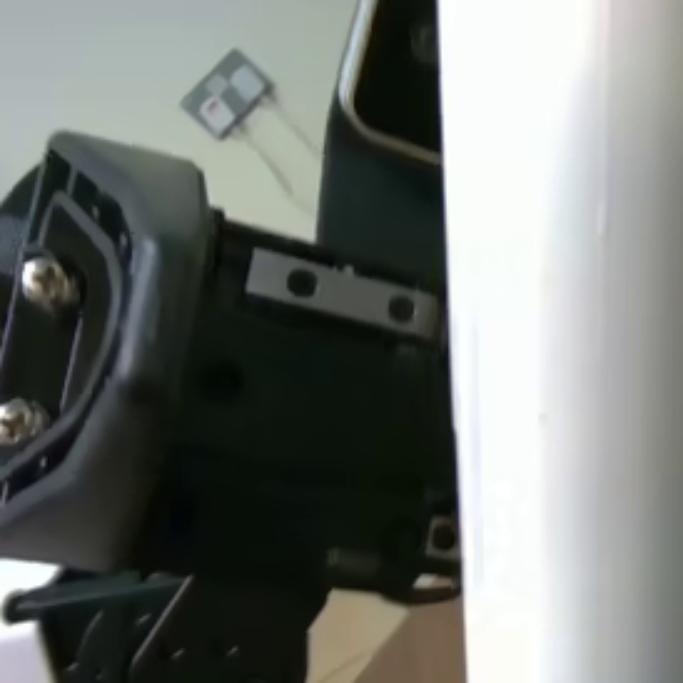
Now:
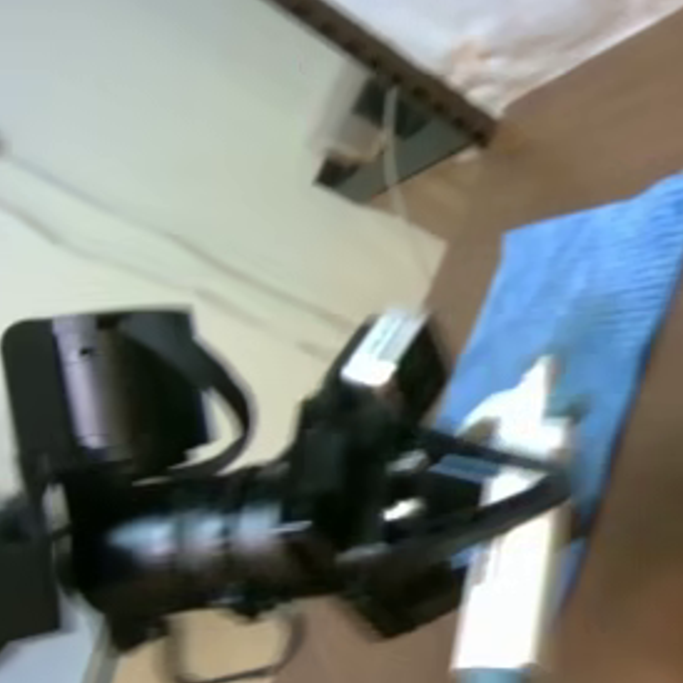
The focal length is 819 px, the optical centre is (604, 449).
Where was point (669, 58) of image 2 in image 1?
out of view
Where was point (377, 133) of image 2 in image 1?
hidden
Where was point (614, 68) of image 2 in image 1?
out of view
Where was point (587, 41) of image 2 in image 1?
out of view
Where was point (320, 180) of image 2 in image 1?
hidden
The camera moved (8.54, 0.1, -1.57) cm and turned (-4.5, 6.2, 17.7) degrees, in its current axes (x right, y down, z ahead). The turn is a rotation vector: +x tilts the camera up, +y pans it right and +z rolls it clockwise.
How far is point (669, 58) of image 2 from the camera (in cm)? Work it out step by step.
Same point in image 1: out of view, so can't triangulate
Estimated depth ≈ 64.3 cm
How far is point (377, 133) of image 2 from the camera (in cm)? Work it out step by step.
Same point in image 1: hidden, so can't triangulate
Estimated depth ≈ 140.5 cm
